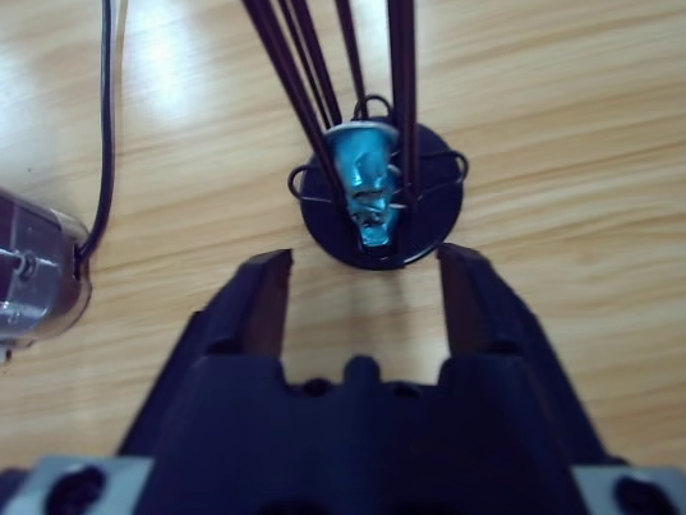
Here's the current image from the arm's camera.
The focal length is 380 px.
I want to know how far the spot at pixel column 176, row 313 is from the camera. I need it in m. 0.266 m
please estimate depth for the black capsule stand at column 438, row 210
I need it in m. 0.247 m
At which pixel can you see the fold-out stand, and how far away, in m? I'd need a view that shows the fold-out stand, and this one doesn't.
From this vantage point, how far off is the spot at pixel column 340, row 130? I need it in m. 0.161 m
